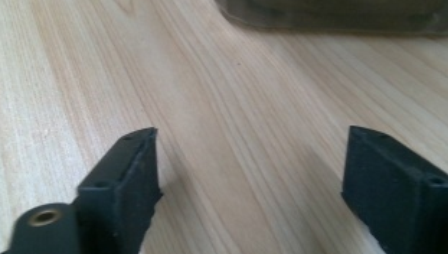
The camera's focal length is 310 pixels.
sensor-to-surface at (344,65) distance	0.131m
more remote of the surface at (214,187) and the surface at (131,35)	the surface at (131,35)
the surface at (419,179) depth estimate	0.062m
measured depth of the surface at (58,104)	0.122m
